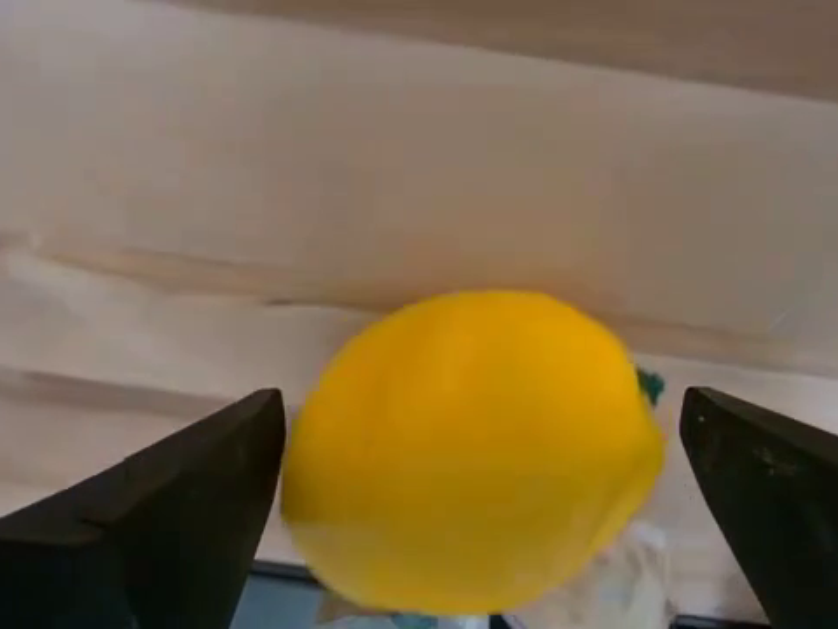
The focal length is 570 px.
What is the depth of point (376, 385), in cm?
9.0
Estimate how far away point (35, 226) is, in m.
0.11
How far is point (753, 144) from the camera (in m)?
0.09
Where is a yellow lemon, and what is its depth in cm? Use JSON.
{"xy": [473, 449], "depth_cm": 8.4}
